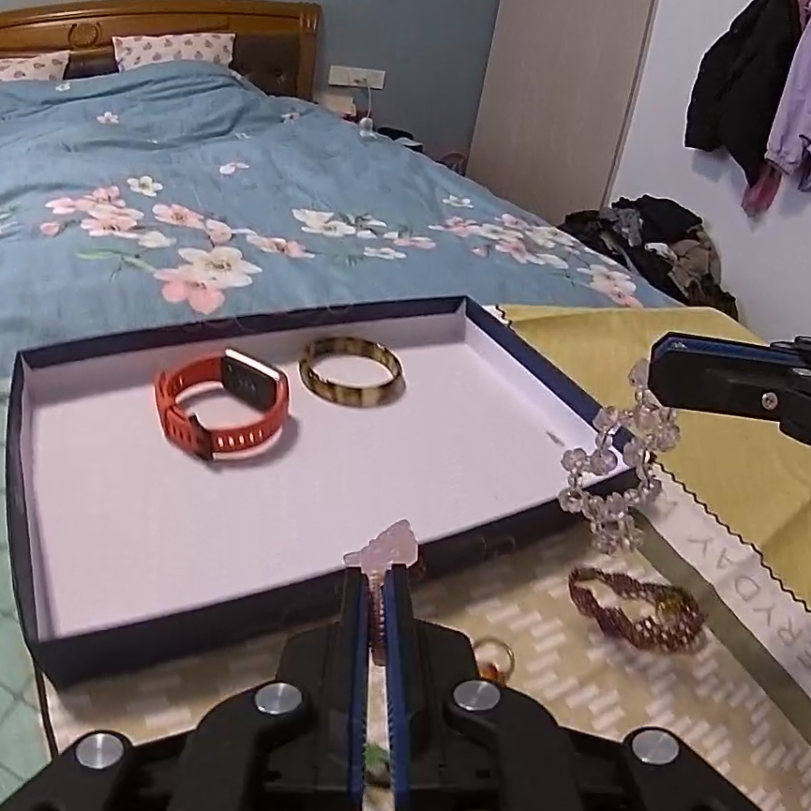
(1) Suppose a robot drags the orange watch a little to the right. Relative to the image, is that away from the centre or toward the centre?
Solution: Toward the centre
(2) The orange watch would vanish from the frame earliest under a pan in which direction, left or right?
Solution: Right
